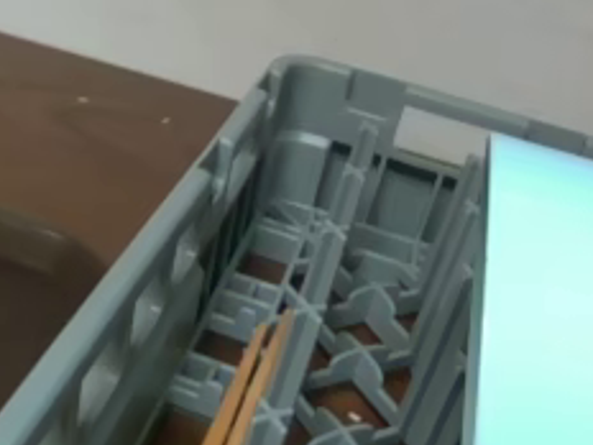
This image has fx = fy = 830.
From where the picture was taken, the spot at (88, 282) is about 38.7 centimetres away.
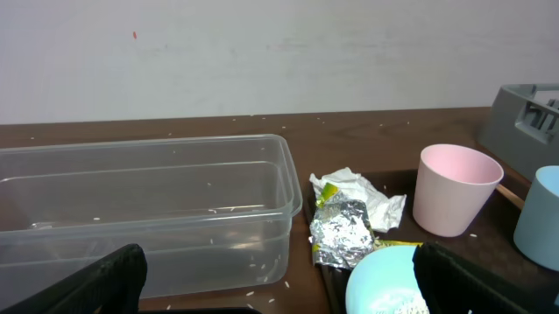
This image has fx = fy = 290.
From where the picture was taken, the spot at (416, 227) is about 32.4 centimetres away.
